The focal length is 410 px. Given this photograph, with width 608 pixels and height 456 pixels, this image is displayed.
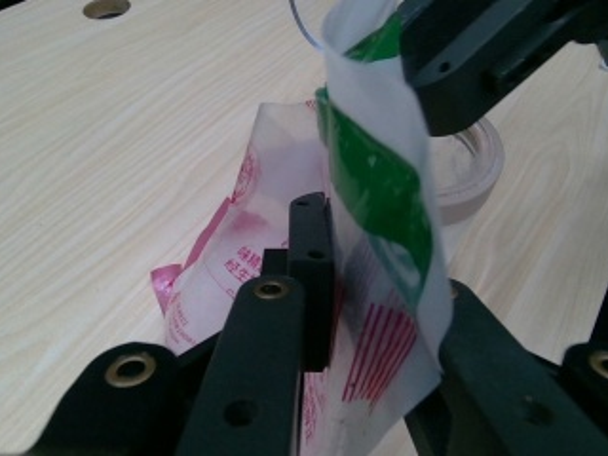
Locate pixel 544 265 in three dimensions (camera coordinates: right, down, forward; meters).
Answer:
(0.151, 0.023, 0.256)

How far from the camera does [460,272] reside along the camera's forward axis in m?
0.25

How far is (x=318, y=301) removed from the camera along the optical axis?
84mm

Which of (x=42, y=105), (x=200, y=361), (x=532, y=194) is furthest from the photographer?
(x=42, y=105)

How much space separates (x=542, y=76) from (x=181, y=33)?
34.5 cm

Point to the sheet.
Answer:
(379,190)

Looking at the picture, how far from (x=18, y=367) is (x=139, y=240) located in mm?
93

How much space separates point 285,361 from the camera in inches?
2.29

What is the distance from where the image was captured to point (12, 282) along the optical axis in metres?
0.25

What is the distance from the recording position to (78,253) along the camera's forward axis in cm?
25.9

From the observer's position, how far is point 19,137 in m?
0.32

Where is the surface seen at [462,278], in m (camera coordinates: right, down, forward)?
(0.097, 0.031, 0.251)

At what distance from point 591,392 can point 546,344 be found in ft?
0.67

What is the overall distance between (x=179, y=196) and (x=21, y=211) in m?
0.10

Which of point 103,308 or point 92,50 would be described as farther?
point 92,50

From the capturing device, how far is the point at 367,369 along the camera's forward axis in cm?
7.4

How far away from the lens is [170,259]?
25.7 cm
